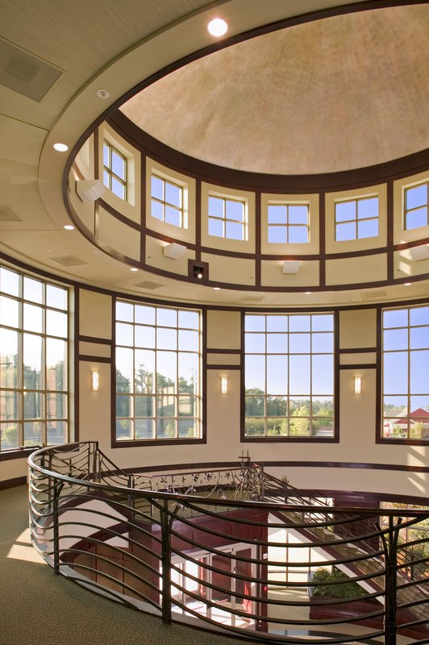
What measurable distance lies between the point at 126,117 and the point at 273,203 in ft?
13.6

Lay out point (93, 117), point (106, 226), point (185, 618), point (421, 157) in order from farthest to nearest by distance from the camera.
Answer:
point (421, 157) > point (106, 226) > point (93, 117) > point (185, 618)

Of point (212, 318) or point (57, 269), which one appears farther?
point (212, 318)

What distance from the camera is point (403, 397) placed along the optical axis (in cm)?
1123

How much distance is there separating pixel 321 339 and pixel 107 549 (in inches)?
273

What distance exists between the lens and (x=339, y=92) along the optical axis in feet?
34.3

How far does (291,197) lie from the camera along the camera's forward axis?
457 inches

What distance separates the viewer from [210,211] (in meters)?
11.3

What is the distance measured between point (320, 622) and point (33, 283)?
7916 mm

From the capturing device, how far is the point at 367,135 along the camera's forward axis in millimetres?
10875

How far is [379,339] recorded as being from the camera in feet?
37.8

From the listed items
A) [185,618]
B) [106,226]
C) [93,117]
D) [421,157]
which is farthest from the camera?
[421,157]

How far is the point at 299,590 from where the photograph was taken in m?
12.5

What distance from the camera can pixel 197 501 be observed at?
9.45 feet

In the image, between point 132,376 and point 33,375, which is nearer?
point 33,375

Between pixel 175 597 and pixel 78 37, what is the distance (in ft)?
33.1

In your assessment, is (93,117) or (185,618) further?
(93,117)

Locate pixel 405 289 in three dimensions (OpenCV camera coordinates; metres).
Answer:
(4.28, -0.73, 10.62)

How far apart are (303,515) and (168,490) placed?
9.99 feet

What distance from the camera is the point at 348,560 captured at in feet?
8.47

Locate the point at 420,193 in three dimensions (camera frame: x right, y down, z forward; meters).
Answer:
(4.66, -2.93, 10.70)

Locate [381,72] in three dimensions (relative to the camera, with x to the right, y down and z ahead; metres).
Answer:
(3.50, -5.23, 9.90)

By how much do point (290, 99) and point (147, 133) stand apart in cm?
333
